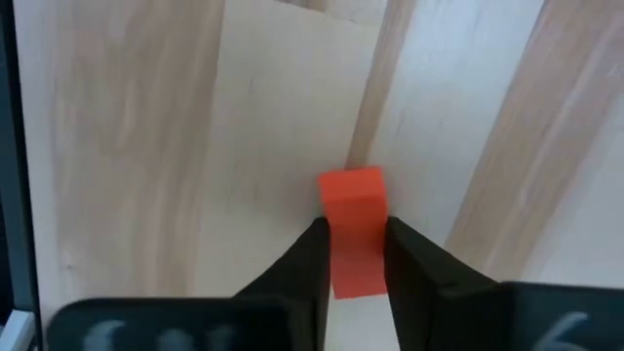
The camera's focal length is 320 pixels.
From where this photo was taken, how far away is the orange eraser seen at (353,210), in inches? 3.9 in or so.
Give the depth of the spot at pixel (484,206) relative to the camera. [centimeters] That's 10.6 cm.
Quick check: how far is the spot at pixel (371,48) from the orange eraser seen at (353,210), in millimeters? That's roughly 48 mm.
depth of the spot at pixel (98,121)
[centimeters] Close to 9.4 cm.
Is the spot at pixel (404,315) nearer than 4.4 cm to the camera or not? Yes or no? No
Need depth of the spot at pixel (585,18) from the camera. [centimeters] I'd say 8.7 cm.
